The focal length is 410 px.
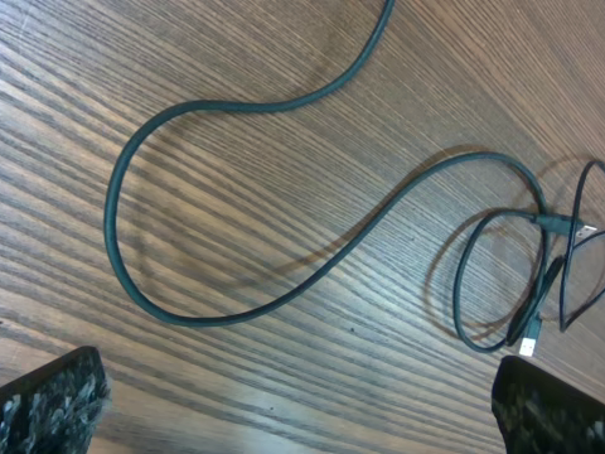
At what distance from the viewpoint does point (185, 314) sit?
0.643ft

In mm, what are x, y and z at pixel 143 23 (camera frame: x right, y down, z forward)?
(-63, -81, 161)

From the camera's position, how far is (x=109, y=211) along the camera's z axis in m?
0.167

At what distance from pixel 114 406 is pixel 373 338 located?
0.479 ft

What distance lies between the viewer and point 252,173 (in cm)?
19.4

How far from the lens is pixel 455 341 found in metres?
0.283

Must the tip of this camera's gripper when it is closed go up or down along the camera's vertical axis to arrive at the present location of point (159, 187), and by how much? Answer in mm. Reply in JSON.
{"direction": "up", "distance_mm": 51}

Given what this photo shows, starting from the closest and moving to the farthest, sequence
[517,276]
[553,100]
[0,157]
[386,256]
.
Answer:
[0,157], [386,256], [553,100], [517,276]

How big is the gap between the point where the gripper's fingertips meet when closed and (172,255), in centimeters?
11.1

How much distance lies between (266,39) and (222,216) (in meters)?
0.082

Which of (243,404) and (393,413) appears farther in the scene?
(393,413)

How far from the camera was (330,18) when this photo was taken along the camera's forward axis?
193 mm

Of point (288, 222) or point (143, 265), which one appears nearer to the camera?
point (143, 265)

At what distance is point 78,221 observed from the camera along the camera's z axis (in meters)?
0.167

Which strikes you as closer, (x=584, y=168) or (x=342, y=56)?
(x=342, y=56)

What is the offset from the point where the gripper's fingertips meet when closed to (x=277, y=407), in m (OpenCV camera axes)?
(-0.013, 0.069, 0.136)

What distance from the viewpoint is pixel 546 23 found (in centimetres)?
25.4

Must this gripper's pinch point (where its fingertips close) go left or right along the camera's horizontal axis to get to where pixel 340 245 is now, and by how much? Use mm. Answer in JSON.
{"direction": "right", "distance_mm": 22}

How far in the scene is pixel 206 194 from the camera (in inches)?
7.37

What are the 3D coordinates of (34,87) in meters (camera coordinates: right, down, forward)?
(-0.099, -0.052, 0.151)

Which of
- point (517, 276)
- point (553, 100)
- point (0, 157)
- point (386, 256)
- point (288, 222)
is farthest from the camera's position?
point (517, 276)

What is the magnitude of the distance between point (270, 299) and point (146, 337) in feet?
0.204

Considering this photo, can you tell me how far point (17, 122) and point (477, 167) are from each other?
24.0cm

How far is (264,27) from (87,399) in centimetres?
16.0

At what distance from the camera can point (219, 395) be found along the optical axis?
213 mm

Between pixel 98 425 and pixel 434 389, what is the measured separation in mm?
212

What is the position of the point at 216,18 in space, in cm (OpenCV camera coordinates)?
(-3.6, -8.8, 17.2)
